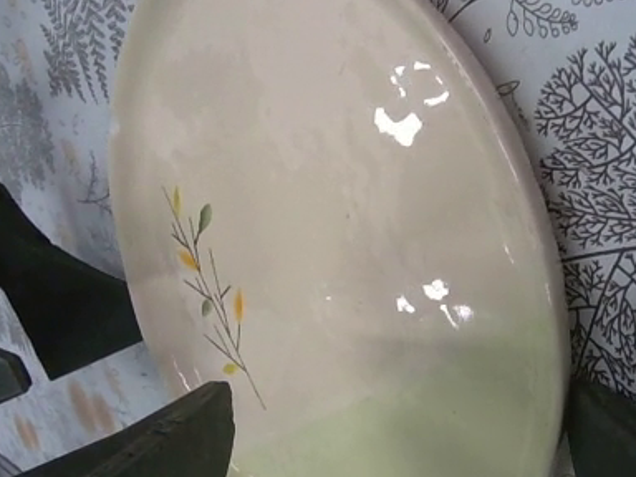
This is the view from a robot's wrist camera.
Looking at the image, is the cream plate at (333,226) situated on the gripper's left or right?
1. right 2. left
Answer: 2
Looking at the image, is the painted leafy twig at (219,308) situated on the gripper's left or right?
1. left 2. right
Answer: 1
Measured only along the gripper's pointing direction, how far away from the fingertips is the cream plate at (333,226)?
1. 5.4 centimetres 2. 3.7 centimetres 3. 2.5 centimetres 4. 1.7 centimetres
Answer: 1
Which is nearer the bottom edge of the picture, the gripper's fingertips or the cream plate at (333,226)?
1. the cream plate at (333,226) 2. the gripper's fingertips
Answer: 2
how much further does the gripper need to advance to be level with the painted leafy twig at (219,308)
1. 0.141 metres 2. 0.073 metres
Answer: 2
